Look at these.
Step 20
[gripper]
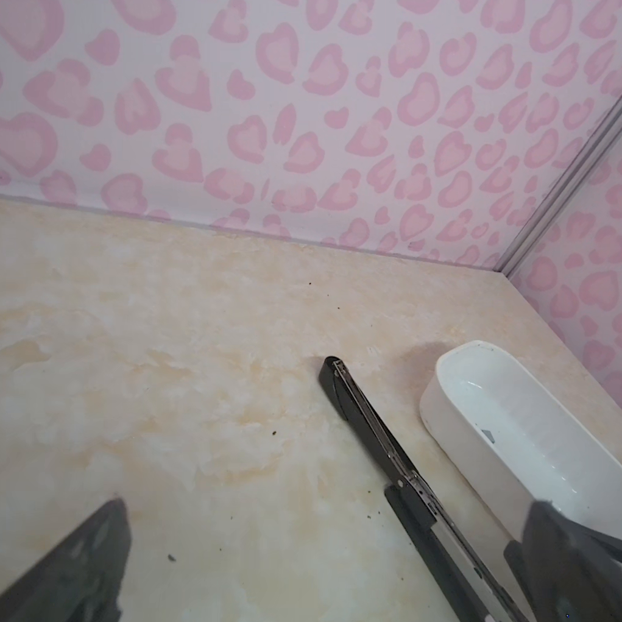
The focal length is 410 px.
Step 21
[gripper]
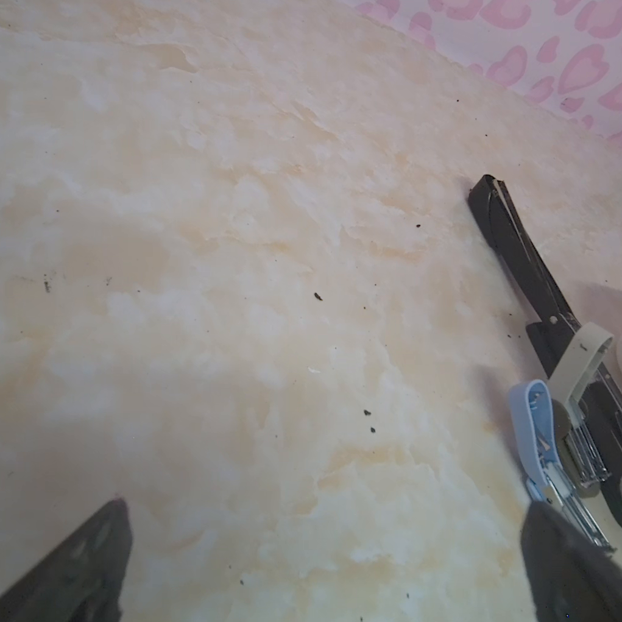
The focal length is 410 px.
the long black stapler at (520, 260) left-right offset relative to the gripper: 17.8 centimetres to the right.
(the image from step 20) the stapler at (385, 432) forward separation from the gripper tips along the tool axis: 25.1 centimetres.
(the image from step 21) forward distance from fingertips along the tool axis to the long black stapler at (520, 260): 26.7 centimetres.
